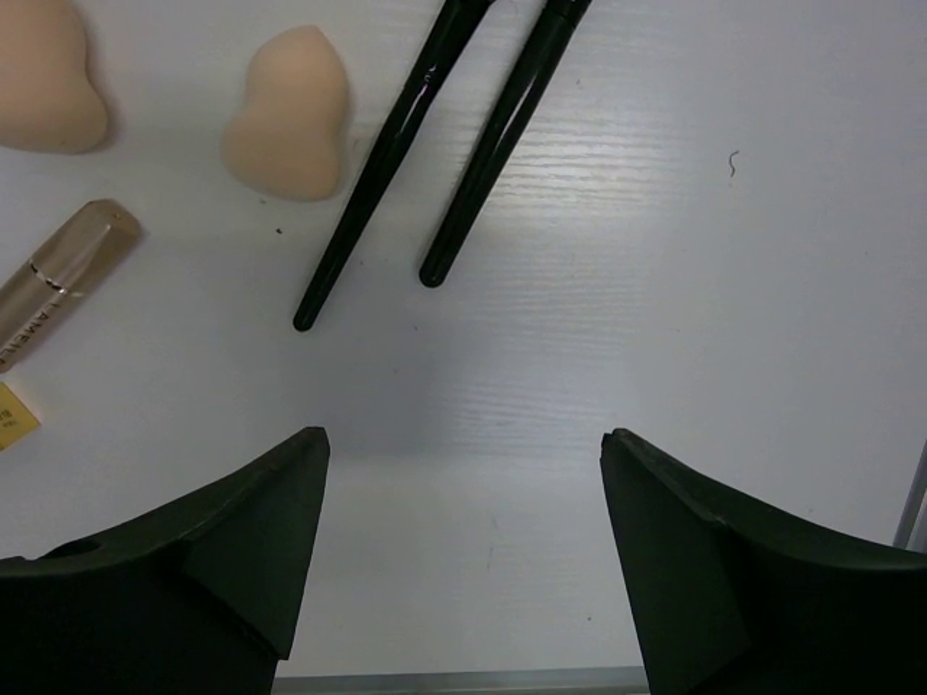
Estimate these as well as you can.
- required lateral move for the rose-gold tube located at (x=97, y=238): Left.
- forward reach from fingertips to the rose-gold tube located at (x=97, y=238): 8cm.
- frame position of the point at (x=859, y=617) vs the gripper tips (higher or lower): Lower.
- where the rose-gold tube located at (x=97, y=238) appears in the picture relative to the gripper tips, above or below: Above.
